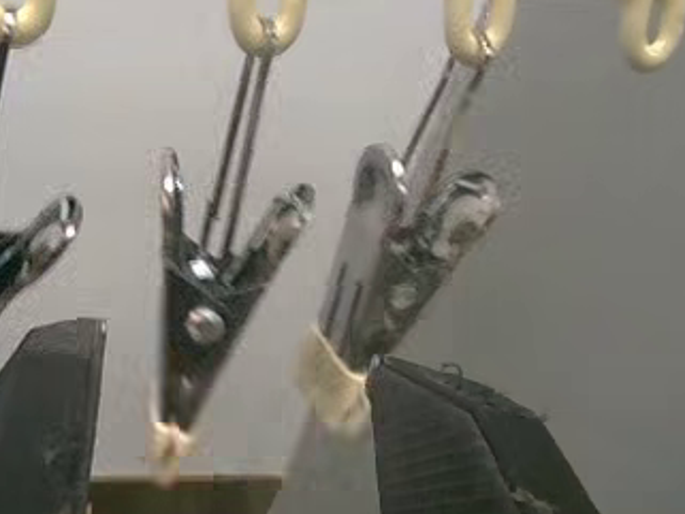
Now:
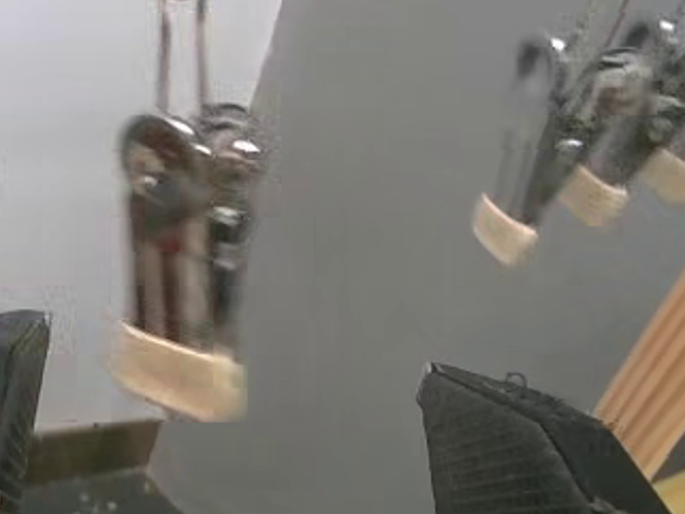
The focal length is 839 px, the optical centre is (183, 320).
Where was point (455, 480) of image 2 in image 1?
on the gripper
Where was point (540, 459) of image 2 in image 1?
on the gripper
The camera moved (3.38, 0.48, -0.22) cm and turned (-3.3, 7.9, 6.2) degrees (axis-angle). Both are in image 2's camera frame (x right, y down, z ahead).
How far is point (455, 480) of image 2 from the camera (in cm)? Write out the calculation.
Match in image 1: it moves with the camera, so can't triangulate
Depth ≈ 9.6 cm
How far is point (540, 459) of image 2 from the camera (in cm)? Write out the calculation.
Match in image 1: it moves with the camera, so can't triangulate
Depth ≈ 7.7 cm
